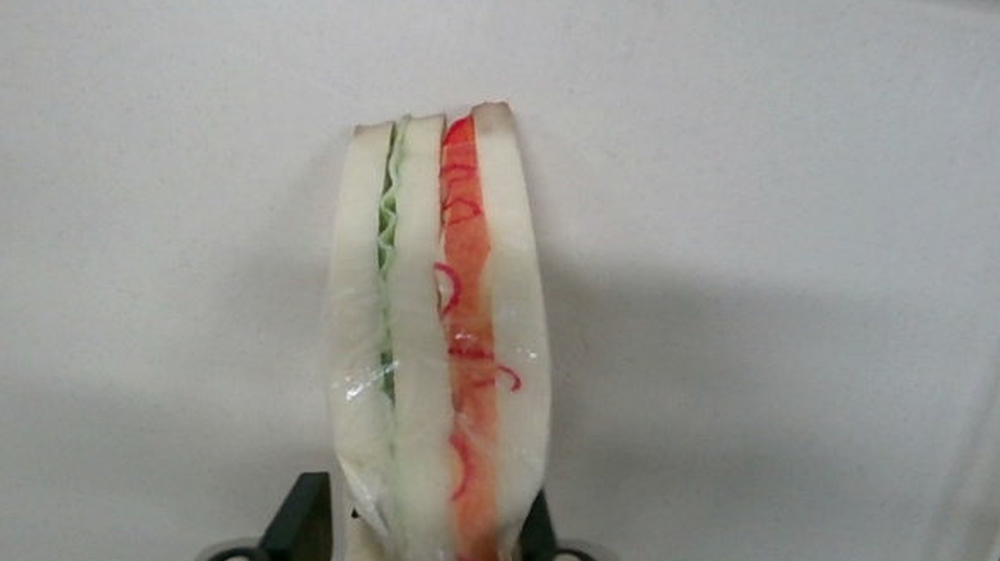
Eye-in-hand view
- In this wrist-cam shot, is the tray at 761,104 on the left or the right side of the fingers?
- From what I can see, right.
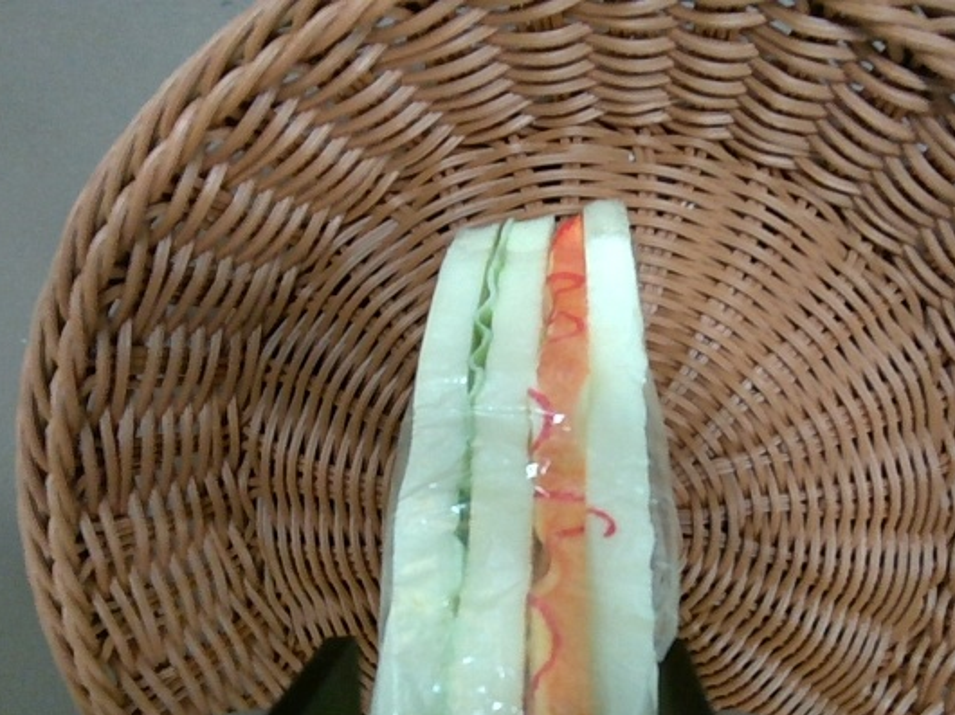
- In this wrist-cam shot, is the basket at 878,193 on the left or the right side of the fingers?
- From what I can see, right.
